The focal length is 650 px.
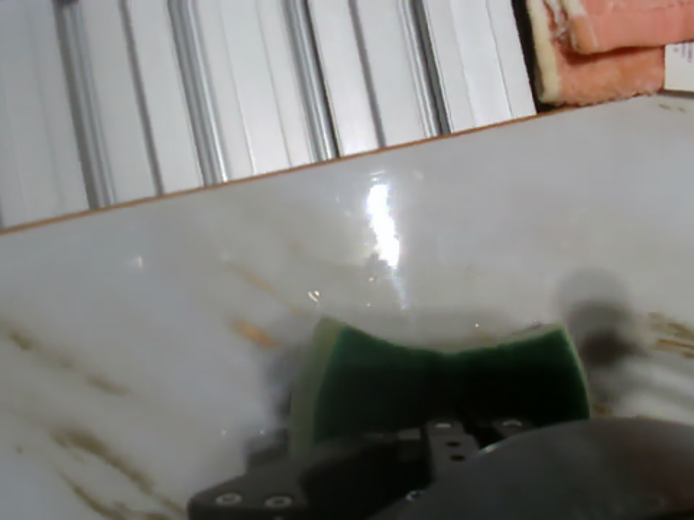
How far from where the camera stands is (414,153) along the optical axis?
0.848 feet

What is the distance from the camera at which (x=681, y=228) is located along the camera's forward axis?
10.11 inches

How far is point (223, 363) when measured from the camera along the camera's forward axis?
25.3cm

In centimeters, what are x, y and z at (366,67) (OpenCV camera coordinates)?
(0.8, -7.7, 26.2)

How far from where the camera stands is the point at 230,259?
10.06 inches

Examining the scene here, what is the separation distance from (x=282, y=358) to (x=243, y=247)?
46 mm

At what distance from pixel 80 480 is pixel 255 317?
0.09 meters

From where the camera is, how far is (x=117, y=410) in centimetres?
25.1

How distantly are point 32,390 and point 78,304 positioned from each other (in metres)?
0.04

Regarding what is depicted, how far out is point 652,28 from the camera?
0.816 ft

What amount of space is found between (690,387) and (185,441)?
0.20 m

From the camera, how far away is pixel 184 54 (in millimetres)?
262

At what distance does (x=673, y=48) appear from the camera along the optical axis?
0.25m

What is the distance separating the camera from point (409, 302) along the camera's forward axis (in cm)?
25.5

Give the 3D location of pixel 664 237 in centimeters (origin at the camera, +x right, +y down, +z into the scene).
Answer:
(12.4, -0.9, 25.7)

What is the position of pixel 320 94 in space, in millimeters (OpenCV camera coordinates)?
(-11, -66, 261)

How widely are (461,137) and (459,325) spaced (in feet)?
0.24

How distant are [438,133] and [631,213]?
3.20 inches
